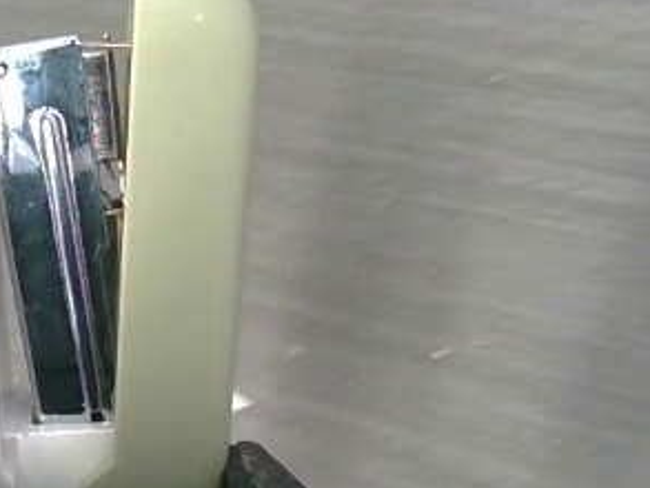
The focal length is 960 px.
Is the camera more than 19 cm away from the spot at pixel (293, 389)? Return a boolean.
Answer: true
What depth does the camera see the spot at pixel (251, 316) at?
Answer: 31.7 cm
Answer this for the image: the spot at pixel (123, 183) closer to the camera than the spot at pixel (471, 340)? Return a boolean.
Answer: true
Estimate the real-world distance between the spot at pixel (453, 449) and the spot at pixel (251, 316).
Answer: 7.5 cm
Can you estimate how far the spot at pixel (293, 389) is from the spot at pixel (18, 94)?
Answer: 20.3 cm
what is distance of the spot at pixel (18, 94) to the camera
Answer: 12.0 cm
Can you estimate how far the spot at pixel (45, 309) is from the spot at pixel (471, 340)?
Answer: 19.6 cm
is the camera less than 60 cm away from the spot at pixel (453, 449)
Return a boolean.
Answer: true
